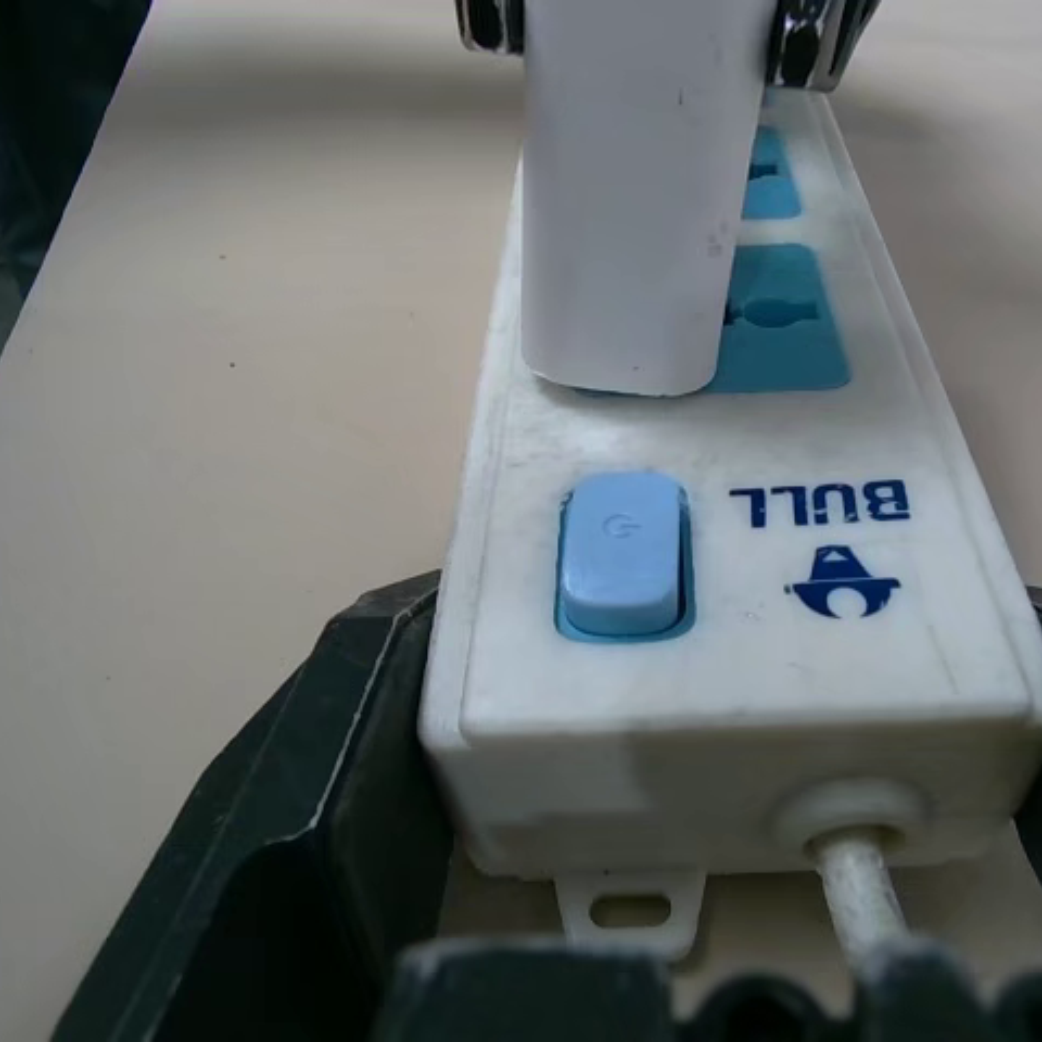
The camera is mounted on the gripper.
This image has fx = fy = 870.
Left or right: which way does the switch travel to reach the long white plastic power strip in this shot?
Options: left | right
right
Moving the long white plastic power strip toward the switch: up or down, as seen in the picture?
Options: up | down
up
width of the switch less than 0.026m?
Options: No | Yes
Yes
